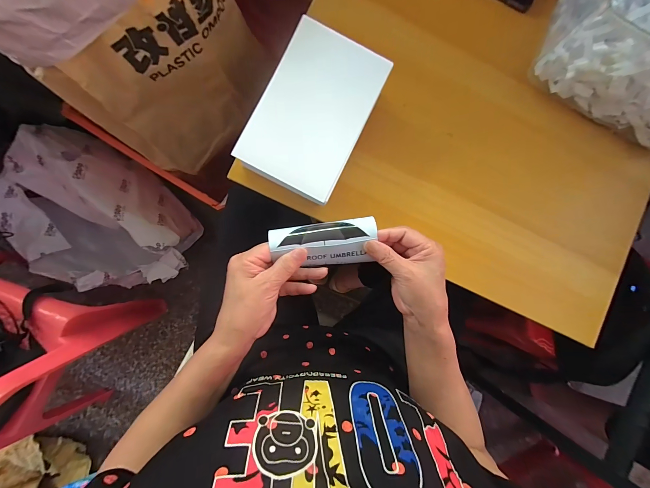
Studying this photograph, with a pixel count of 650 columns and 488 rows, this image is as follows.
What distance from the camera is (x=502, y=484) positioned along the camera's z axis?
23.0 centimetres

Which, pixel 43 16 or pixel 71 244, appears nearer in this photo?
pixel 43 16

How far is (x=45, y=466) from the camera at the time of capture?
2.351 ft

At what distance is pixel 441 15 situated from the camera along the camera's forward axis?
42.6cm

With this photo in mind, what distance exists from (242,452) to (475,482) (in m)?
0.184

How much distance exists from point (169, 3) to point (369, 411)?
532mm

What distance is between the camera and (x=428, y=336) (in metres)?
0.321

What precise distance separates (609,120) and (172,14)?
2.077ft

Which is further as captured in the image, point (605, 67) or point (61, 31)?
point (605, 67)

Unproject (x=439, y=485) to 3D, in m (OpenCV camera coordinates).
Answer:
(0.086, 0.181, 0.215)

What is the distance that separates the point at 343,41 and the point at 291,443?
409mm

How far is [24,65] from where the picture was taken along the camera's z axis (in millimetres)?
374

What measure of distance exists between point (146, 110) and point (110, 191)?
319 mm

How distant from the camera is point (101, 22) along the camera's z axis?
342mm

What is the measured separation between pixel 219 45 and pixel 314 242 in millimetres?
391

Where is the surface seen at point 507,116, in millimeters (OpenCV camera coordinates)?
(273, -190, 428)

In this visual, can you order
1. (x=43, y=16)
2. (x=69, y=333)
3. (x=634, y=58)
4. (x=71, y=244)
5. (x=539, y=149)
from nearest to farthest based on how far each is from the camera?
(x=43, y=16), (x=634, y=58), (x=539, y=149), (x=69, y=333), (x=71, y=244)

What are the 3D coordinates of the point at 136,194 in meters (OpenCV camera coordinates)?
(-0.479, -0.126, 0.730)

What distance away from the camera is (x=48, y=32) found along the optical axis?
0.321 m

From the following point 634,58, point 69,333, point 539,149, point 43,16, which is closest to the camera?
point 43,16

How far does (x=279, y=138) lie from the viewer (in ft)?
1.137

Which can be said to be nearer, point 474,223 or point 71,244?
point 474,223

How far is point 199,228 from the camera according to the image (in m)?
0.845
